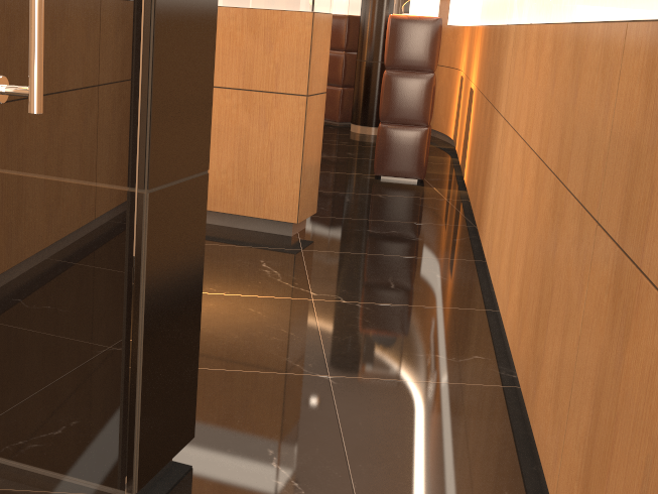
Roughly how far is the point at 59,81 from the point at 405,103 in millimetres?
6598

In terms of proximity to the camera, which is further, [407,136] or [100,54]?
[407,136]

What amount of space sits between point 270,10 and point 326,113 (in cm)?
703

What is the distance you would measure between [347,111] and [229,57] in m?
6.84

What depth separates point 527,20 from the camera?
4.47m

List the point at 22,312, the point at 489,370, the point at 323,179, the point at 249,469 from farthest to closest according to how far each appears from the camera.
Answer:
1. the point at 323,179
2. the point at 489,370
3. the point at 249,469
4. the point at 22,312

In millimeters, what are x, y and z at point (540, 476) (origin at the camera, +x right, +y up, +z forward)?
(685, -746, 3008)

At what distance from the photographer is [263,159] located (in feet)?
19.0

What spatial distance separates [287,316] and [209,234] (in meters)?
1.61

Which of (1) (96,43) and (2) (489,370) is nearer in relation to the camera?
(1) (96,43)

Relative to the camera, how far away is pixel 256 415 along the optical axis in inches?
127

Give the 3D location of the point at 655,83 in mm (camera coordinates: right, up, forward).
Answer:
(692, 350, 1956)

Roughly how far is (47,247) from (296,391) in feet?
6.09

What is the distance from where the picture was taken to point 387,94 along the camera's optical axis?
8.13 meters

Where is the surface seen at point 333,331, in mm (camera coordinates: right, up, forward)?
(16, -390, 4181)

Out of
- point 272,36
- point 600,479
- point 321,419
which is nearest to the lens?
point 600,479

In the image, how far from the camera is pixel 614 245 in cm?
218

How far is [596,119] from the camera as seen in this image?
2541 millimetres

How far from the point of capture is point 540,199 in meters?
3.42

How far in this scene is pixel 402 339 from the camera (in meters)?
4.16

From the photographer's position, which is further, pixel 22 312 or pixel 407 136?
pixel 407 136

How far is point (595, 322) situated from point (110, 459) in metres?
1.30

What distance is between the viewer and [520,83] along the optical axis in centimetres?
446
